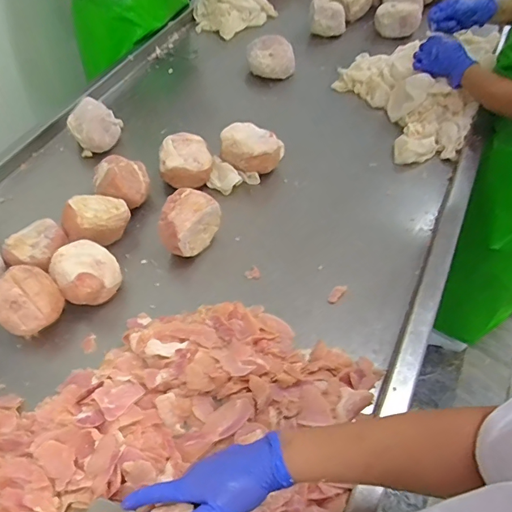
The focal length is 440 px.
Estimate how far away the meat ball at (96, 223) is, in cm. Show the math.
Opposite edges: (61, 219), (129, 219)
Physical span ≈ 14.5 cm
Span in pixels = 129 − 61 = 68 px
Depth = focal length × physical span / span in pixels = 440 × 14.5 / 68 = 93.8 cm
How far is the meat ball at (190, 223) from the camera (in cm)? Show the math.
Opposite edges: (190, 188), (190, 257)
Physical span ≈ 14.2 cm
Span in pixels = 257 − 188 = 69 px
Depth = focal length × physical span / span in pixels = 440 × 14.2 / 69 = 90.6 cm
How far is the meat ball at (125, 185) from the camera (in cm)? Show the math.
Opposite edges: (95, 166), (149, 192)
Physical span ≈ 13.4 cm
Span in pixels = √((149 − 95)² + (192 − 166)²) = 60 px
Depth = focal length × physical span / span in pixels = 440 × 13.4 / 60 = 98.3 cm
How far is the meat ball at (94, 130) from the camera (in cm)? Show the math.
Opposite edges: (73, 109), (112, 148)
Physical span ≈ 14.3 cm
Span in pixels = √((112 − 73)² + (148 − 109)²) = 55 px
Depth = focal length × physical span / span in pixels = 440 × 14.3 / 55 = 114.4 cm
